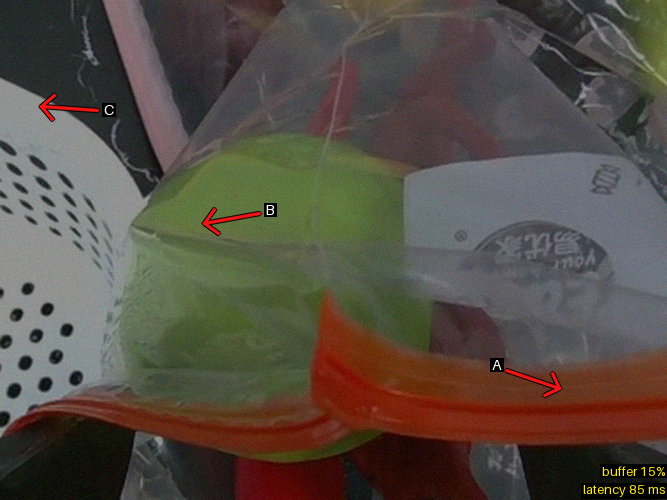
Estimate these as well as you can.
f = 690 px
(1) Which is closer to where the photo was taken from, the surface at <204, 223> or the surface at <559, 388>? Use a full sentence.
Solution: Between the surface at <204, 223> and the surface at <559, 388>, the one that comes first in depth is the surface at <559, 388>.
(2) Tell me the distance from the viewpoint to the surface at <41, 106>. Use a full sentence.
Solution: From the lens, the surface at <41, 106> is about 0.225 m away.
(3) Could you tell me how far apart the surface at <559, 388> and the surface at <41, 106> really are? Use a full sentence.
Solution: The distance of the surface at <559, 388> from the surface at <41, 106> is about 0.199 m.
